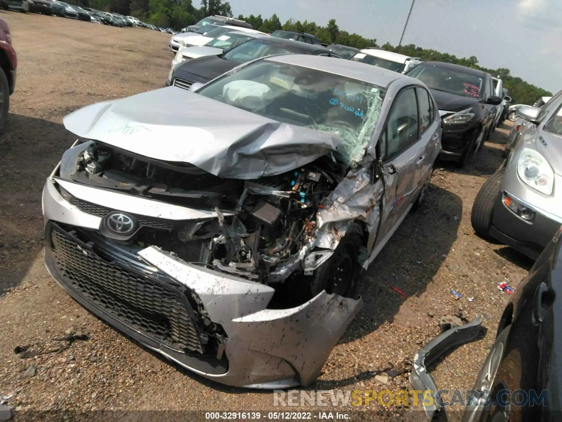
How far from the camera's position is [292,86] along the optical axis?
364cm

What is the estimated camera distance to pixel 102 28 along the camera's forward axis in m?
22.3

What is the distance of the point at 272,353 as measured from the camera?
7.32 feet

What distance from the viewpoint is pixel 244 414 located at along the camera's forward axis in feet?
7.53

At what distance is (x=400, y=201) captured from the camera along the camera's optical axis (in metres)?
3.76

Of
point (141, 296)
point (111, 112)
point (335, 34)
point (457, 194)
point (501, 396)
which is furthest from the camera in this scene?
point (335, 34)

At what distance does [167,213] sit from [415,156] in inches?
97.0

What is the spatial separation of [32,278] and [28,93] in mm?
5272

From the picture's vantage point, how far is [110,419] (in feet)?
6.98

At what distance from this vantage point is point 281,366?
2303 mm

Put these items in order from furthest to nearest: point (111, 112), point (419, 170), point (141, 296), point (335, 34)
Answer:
point (335, 34) > point (419, 170) > point (111, 112) > point (141, 296)

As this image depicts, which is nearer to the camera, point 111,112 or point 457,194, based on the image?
point 111,112

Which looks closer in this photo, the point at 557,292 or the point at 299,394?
the point at 557,292

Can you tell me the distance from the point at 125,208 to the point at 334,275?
4.46ft

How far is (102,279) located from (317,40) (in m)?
17.2

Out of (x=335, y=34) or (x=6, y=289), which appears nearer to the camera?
(x=6, y=289)

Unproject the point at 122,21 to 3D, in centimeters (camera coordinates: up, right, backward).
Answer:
(1717, -1441, -3825)

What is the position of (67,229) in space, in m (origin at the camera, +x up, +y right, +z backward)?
(-0.11, -1.25, -2.47)

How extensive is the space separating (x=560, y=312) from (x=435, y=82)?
290 inches

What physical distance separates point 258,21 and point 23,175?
70701 millimetres

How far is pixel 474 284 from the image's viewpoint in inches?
160

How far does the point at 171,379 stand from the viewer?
2.42 metres

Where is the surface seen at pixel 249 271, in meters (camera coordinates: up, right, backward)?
(-0.32, -0.17, -2.25)
